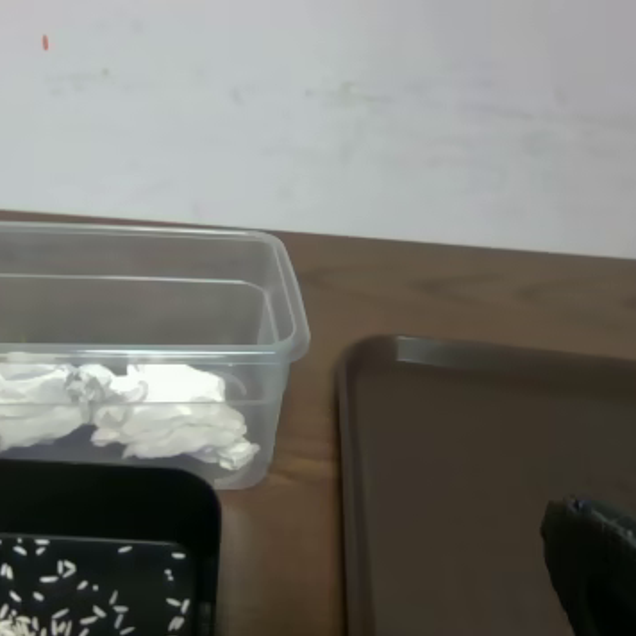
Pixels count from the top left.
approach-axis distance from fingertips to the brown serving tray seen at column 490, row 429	0.235 m
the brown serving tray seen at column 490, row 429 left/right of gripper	right
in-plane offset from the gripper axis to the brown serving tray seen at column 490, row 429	right by 0.145 m / down by 0.155 m
